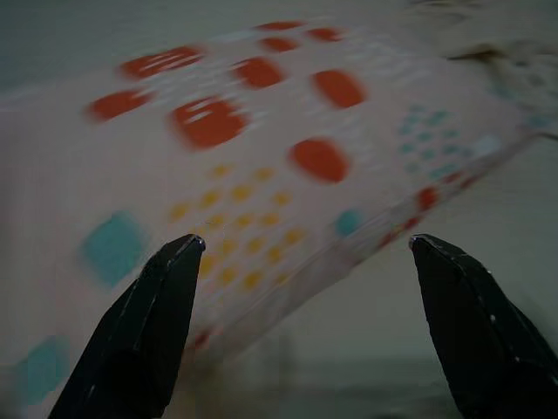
Say whether the spot at x=334, y=254 sits closer to the lens than the spot at x=421, y=136 does.
(1) No
(2) Yes
(2) Yes
What's the depth of the spot at x=23, y=315 in this frame?
(1) 27.5 centimetres
(2) 16.0 centimetres
(1) 27.5 centimetres
From this vantage point, how far off is the spot at x=151, y=62?
(1) 38.7 centimetres
(2) 19.7 centimetres
(1) 38.7 centimetres
Compare the depth of the spot at x=370, y=36 and the spot at x=395, y=195. Which is farther?
(1) the spot at x=370, y=36
(2) the spot at x=395, y=195
(1) the spot at x=370, y=36
Report the point-to-point distance between the spot at x=260, y=94 and the spot at x=334, y=254.
(1) 9.3 centimetres
(2) 18.0 centimetres
(3) 67.9 centimetres
(4) 35.0 centimetres
(2) 18.0 centimetres
